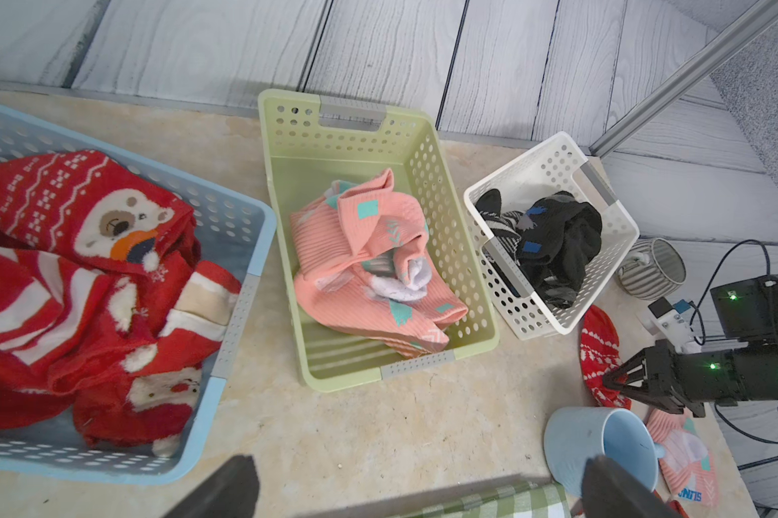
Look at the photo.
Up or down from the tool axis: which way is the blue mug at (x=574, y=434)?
Down
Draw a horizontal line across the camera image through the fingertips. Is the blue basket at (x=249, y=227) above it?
Yes
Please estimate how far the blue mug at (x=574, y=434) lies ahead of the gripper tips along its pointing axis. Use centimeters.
21.5 centimeters
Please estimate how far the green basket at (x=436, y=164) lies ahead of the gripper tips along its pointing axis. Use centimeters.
37.7 centimeters
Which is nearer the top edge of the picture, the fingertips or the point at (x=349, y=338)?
The point at (x=349, y=338)
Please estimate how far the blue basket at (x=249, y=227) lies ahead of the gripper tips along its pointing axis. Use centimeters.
24.9 centimeters
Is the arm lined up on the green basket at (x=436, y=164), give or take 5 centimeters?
Yes
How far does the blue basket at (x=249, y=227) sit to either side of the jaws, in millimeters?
Left 155 millimeters
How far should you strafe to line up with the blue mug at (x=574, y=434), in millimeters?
Right 195 millimeters
